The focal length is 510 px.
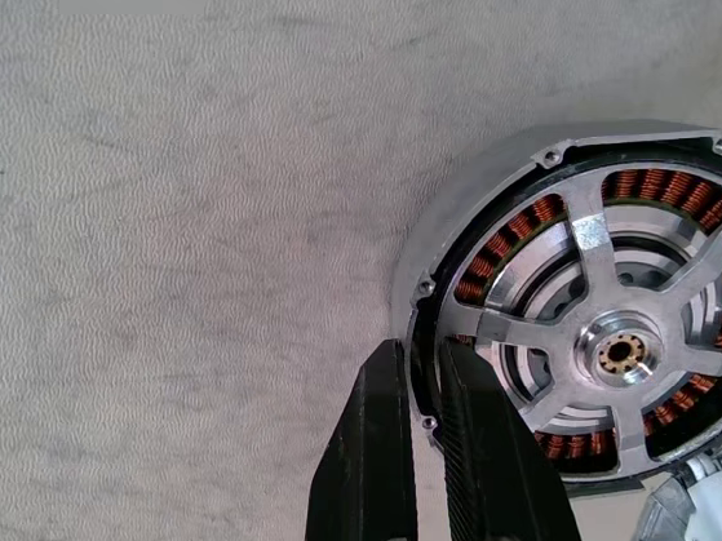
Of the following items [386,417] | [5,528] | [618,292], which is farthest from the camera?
[5,528]

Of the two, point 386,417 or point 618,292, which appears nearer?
point 386,417

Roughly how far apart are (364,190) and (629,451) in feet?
0.273

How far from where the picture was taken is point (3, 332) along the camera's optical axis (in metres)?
0.112

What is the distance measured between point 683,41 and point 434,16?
69 mm

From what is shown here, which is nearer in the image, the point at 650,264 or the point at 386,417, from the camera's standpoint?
the point at 386,417

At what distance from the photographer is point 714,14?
132 millimetres

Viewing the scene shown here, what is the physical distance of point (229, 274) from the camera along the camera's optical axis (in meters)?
0.123

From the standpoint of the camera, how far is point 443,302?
0.322ft

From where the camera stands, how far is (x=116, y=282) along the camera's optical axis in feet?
0.381

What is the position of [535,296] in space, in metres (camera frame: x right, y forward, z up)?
(0.034, 0.100, -0.005)

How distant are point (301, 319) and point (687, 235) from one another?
88 mm

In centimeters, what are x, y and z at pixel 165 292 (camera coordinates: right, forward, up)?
(-4.6, 12.0, -0.5)

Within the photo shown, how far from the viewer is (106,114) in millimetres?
106

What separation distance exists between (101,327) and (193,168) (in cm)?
4.3

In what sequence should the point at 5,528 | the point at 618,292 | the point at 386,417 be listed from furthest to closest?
the point at 5,528 > the point at 618,292 > the point at 386,417

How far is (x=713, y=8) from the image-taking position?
131 mm

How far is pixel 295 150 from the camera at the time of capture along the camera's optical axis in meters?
0.118

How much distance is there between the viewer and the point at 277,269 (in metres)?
0.126

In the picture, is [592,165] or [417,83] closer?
[592,165]

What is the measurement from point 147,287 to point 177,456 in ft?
0.156

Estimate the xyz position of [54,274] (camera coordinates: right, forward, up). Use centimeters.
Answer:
(-6.8, 11.2, -0.1)

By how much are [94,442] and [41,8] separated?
0.098m
